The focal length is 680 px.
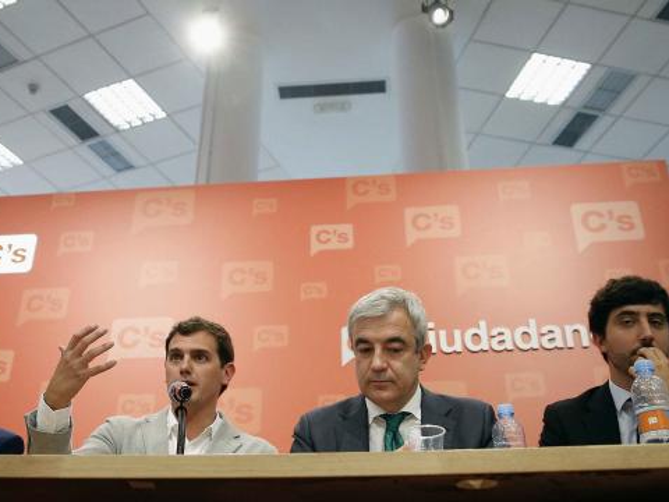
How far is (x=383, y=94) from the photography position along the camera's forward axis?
6075mm

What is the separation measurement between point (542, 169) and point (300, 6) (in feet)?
8.18

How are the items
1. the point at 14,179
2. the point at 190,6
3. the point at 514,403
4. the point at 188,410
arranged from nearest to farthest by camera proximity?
the point at 188,410
the point at 514,403
the point at 190,6
the point at 14,179

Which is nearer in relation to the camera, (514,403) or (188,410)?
(188,410)

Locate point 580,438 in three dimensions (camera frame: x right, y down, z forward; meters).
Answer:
(0.74, 0.56, 2.05)

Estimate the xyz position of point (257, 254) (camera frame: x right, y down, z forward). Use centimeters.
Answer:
(-43, 2, 371)

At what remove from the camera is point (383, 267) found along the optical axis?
3617 mm

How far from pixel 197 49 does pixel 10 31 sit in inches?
55.9

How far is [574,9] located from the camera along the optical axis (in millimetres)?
5117

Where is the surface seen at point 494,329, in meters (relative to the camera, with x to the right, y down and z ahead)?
(0.80, 0.40, 3.43)

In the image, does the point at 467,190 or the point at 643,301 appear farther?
the point at 467,190

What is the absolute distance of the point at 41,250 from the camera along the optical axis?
12.5 feet

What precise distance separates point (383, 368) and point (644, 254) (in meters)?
2.23

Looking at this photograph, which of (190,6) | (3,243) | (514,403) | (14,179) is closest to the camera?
(514,403)

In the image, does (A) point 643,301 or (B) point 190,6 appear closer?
(A) point 643,301

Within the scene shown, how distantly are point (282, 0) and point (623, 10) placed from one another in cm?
257

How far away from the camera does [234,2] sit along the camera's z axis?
17.1ft

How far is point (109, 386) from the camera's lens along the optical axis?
344 cm

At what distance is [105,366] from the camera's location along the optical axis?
1449mm

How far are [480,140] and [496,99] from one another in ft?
1.82

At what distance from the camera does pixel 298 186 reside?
388 centimetres

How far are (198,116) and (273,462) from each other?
5.48 metres

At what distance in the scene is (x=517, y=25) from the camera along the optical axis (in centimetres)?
527
